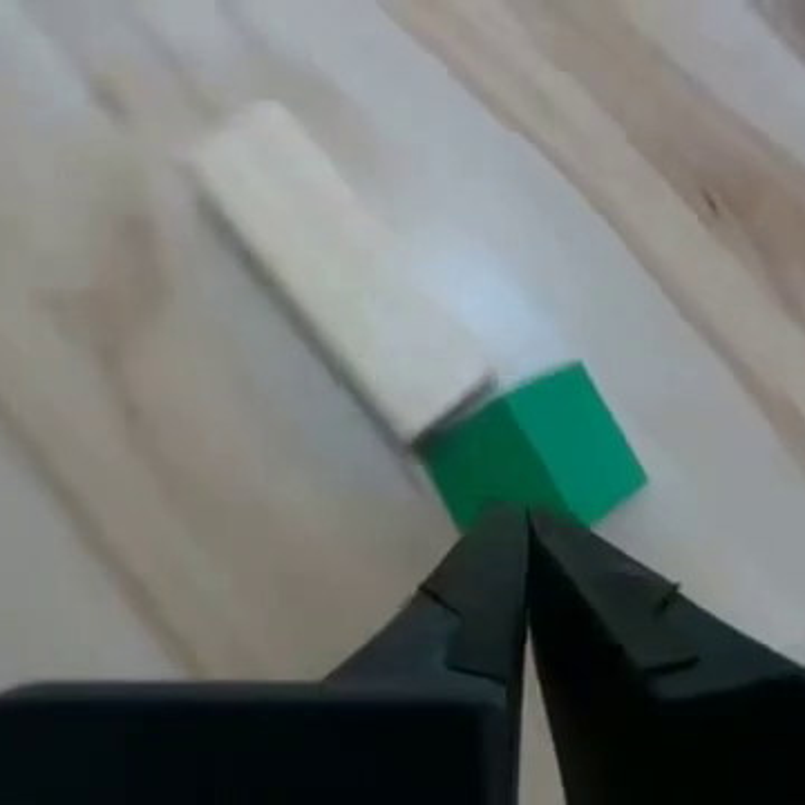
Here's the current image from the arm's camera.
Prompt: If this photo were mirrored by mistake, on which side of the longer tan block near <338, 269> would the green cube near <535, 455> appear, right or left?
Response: left

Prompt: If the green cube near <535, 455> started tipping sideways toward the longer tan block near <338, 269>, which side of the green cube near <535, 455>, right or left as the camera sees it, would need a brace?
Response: left

